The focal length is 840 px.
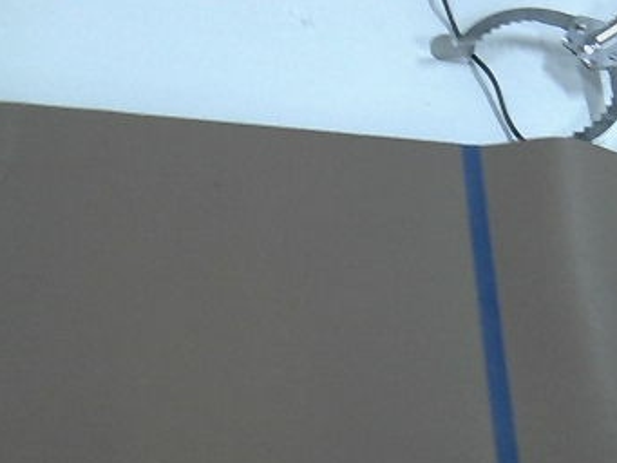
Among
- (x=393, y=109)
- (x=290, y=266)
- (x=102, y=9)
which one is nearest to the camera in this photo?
(x=290, y=266)

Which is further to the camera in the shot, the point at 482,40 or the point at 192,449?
the point at 482,40

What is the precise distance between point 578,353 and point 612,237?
0.248 feet

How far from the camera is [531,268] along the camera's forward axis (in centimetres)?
42.3

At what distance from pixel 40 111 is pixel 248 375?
19.4cm

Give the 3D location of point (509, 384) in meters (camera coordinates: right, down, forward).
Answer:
(0.094, 0.072, 0.385)

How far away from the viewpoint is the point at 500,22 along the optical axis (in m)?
0.61

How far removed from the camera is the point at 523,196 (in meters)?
0.45

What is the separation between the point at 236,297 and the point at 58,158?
125mm

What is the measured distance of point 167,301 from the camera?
40.7cm

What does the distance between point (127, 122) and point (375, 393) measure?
204mm

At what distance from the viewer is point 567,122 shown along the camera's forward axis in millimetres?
583

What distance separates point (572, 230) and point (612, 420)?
10.7 cm

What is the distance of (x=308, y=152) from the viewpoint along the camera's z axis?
1.515 feet

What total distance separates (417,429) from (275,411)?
0.211ft

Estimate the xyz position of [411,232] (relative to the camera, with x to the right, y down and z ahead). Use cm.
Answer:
(5.3, 0.0, 43.4)

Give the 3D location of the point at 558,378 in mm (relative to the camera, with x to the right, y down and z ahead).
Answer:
(118, 70, 387)

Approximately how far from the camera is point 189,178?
44.9cm

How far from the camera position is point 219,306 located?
406 mm

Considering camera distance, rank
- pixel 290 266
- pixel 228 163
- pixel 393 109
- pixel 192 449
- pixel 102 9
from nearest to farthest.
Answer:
1. pixel 192 449
2. pixel 290 266
3. pixel 228 163
4. pixel 393 109
5. pixel 102 9

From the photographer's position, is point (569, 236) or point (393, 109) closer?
point (569, 236)

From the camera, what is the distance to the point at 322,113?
0.56 metres
